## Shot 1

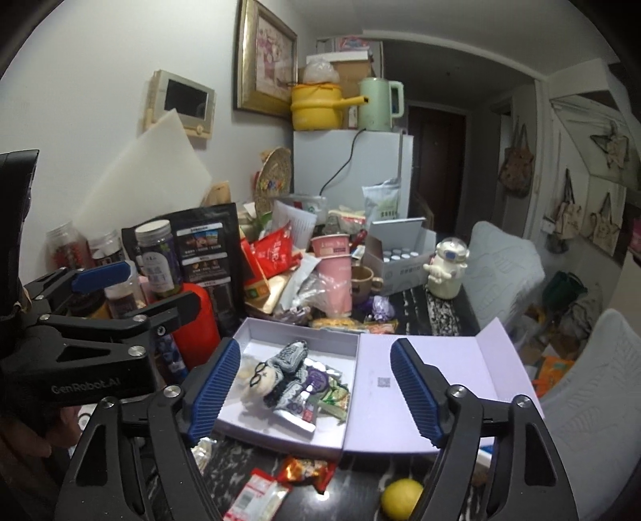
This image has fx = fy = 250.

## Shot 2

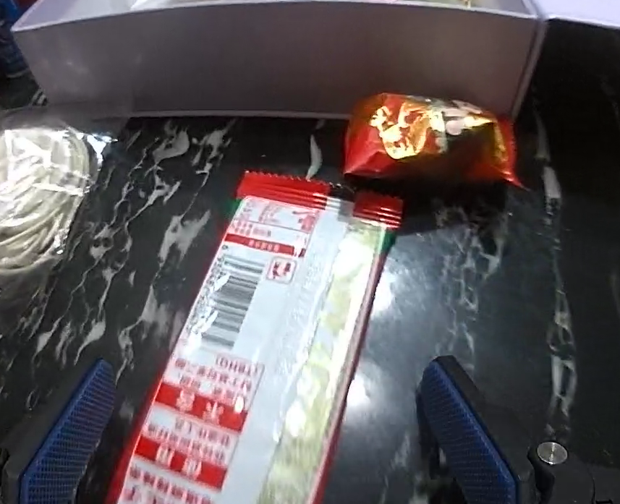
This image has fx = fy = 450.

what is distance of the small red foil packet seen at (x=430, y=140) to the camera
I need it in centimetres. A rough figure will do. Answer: 14
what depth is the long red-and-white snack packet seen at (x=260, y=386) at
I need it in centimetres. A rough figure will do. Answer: 12
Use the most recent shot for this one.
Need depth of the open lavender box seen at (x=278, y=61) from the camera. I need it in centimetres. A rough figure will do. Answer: 16
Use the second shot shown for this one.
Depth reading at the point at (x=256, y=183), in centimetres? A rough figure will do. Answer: 16
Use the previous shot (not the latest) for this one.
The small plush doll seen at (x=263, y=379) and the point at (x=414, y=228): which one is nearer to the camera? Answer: small plush doll seen at (x=263, y=379)
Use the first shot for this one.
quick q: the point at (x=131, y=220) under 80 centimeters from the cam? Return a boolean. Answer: true
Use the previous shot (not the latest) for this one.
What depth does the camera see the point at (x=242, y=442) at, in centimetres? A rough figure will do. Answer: 29
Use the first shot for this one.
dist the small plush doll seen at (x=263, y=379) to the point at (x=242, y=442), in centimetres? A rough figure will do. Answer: 11
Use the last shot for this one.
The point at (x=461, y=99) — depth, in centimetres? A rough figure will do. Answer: 17
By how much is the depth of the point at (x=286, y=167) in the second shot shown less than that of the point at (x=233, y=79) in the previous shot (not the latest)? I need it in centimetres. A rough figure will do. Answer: 43
